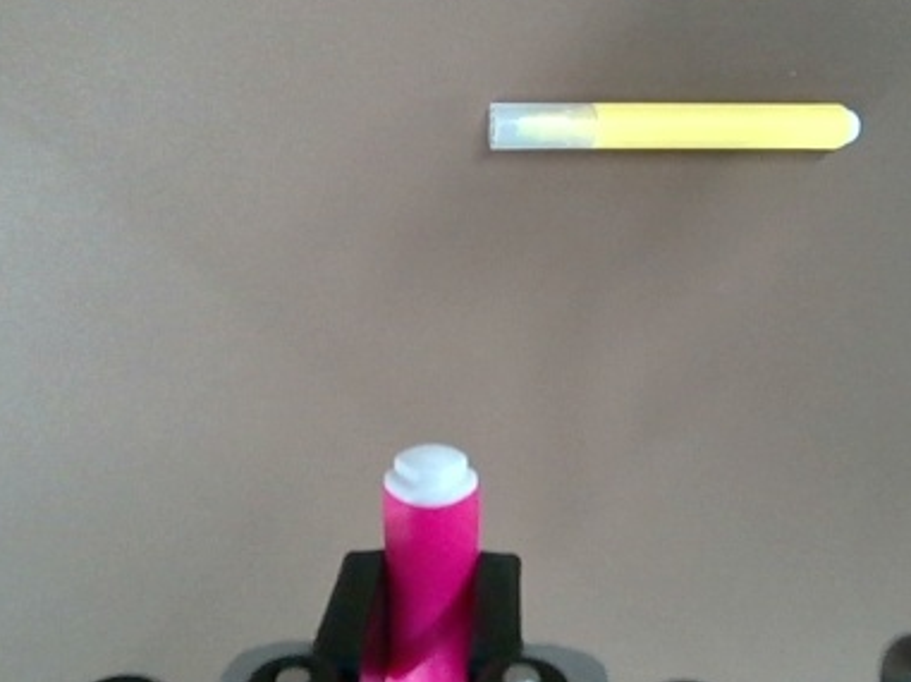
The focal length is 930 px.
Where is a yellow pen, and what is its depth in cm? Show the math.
Pixel: (670, 128)
Endpoints: (488, 128), (859, 128)
Size in pixels = 859 - 488 = 371 px
Real size ≈ 13.3 cm
Depth = focal length × real size / size in pixels = 930 × 13.3 / 371 = 33.3 cm
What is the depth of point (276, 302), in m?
0.32
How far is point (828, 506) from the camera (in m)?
0.38
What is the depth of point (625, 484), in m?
0.36
